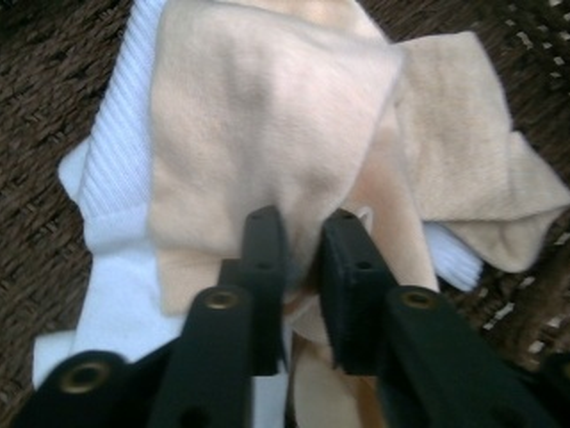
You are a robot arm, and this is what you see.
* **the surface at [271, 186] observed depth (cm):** 10.1
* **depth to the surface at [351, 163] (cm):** 9.5
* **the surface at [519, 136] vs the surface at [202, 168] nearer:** surface at [202, 168]
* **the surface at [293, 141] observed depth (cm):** 9.4
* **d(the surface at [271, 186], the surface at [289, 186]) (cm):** 0.5
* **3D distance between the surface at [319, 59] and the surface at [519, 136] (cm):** 13.1
